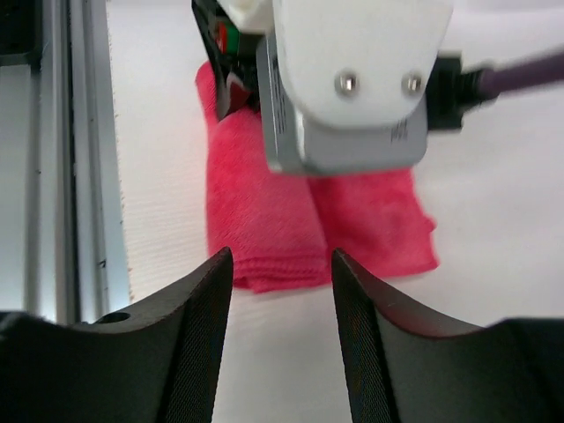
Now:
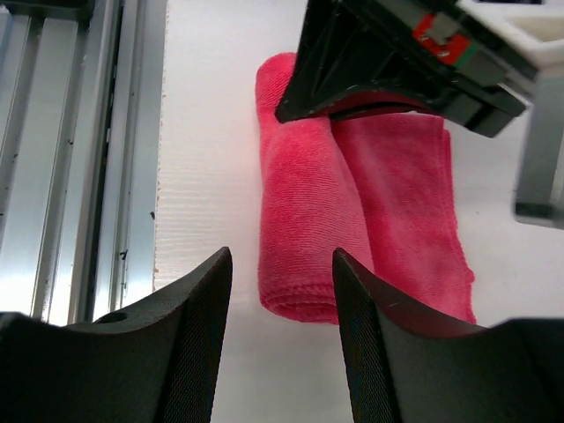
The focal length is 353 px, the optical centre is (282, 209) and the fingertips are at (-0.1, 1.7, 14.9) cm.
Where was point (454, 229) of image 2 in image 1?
[411, 184]
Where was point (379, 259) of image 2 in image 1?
[335, 223]
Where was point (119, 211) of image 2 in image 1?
[93, 225]
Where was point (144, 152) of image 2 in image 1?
[107, 168]
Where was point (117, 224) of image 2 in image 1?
[93, 237]
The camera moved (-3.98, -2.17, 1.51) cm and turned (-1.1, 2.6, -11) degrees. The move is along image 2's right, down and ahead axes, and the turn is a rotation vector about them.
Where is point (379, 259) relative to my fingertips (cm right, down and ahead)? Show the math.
In image 1: (335, 223)
Lens distortion: small
With the camera's turn undone = (335, 223) rotated by (1.1, -2.6, 11) degrees = (316, 224)
Shift in x = 316 - 379 = -63 px
Pixels from centre = 316 - 282 = 34 px
Depth = (focal length × move right - pixels from centre × move ahead) / shift = (353 × (-3.98) - 34 × 1.51) / (-63) = (-1404.94 - 51.34) / (-63) = -1456.28 / (-63) = 23.1 cm
Right of the camera = (x - centre x) × depth / focal length = (379 - 282) × 23.1 / 353 = 6.3 cm
Down from the camera = (y - centre y) × depth / focal length = (259 - 209) × 23.1 / 353 = 3.3 cm
Offset = (right, down, depth) - fingertips = (6.3, 3.3, 23.1) - (-0.1, 1.7, 14.9) = (6.4, 1.6, 8.2) cm
Would closing now pinch that exact spot? no
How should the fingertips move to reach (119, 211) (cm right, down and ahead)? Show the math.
In image 1: (93, 225)
Lens distortion: small
With the camera's turn undone = (93, 225) rotated by (1.1, -2.6, 11) degrees = (73, 180)
Shift in x = 73 - 119 = -46 px
Pixels from centre = 73 - 282 = -209 px
Depth = (focal length × move right - pixels from centre × move ahead) / shift = (353 × (-3.98) - (-209) × 1.51) / (-46) = (-1404.94 - (-315.59)) / (-46) = -1089.35 / (-46) = 23.7 cm
Right of the camera = (x - centre x) × depth / focal length = (119 - 282) × 23.7 / 353 = -10.9 cm
Down from the camera = (y - centre y) × depth / focal length = (211 - 209) × 23.7 / 353 = 0.1 cm
Offset = (right, down, depth) - fingertips = (-10.9, 0.1, 23.7) - (-0.1, 1.7, 14.9) = (-10.8, -1.6, 8.8) cm
Would closing now pinch that exact spot? no
